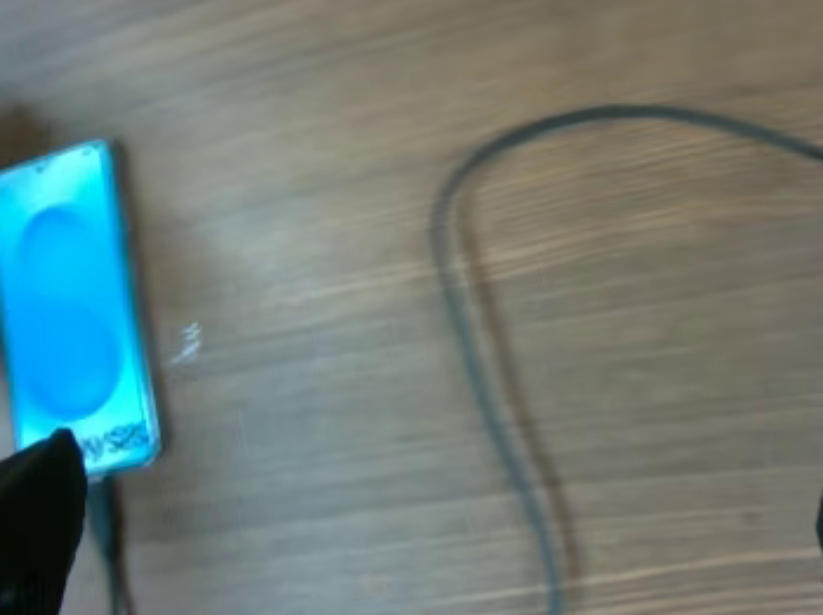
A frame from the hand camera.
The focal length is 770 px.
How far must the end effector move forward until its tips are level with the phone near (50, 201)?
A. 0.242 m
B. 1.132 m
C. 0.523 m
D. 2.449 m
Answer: A.
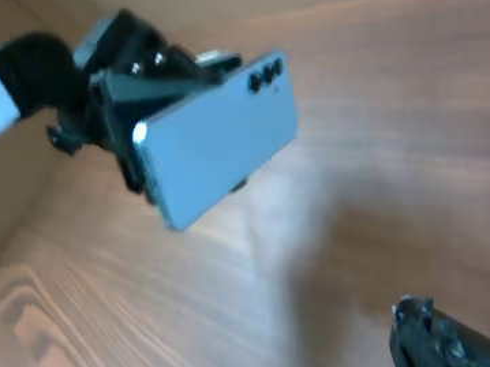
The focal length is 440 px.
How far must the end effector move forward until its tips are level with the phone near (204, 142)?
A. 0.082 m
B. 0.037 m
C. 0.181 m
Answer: C.
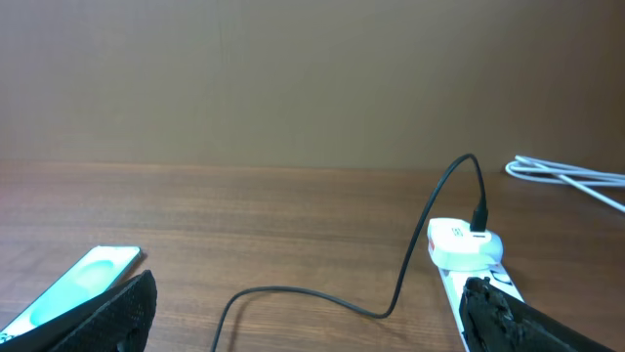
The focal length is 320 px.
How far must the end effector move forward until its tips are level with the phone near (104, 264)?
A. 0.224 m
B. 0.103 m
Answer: A.
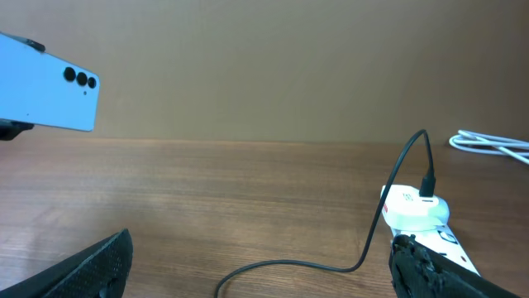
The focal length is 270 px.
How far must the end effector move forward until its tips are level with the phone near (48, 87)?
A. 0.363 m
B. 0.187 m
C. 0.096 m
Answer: B.
